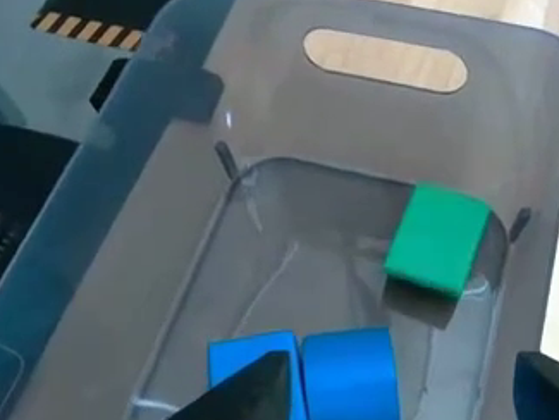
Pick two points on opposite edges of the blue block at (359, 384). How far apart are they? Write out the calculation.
Real span ≈ 2.9 cm
Endpoints: (305, 391), (396, 380)
Apparent span = sqrt((396 - 305)^2 + (391 - 380)^2) = 92 px
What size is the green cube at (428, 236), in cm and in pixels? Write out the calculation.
Real span ≈ 2.9 cm
Endpoints: (399, 226), (476, 252)
Apparent span = sqrt((476 - 399)^2 + (252 - 226)^2) = 81 px
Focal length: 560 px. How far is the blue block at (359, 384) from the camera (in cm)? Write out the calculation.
Distance = focal length * real span / apparent span = 560 * 2.9 / 92 = 17.7 cm
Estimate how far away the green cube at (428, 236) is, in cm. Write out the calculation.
Distance = focal length * real span / apparent span = 560 * 2.9 / 81 = 20.0 cm
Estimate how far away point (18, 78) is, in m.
1.308
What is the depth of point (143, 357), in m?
0.210
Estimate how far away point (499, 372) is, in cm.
20.4
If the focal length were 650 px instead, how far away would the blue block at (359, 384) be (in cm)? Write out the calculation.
Distance = focal length * real span / apparent span = 650 * 2.9 / 92 = 20.5 cm
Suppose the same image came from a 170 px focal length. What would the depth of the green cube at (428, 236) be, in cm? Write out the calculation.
Distance = focal length * real span / apparent span = 170 * 2.9 / 81 = 6.1 cm
